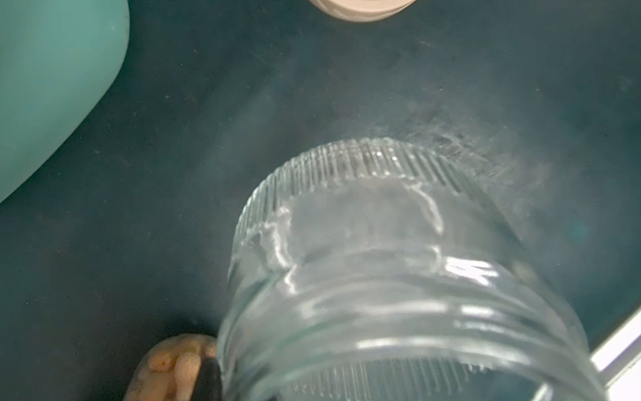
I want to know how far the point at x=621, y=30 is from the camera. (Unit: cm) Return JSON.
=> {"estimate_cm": 23.2}
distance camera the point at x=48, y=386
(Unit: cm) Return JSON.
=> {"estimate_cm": 21.4}
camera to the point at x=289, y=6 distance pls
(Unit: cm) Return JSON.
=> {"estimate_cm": 19.6}
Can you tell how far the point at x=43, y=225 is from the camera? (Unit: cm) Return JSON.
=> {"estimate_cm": 19.4}
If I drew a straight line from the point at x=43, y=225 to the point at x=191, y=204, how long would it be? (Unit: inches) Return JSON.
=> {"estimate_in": 3.3}
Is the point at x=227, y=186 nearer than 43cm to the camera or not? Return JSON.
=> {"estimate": true}
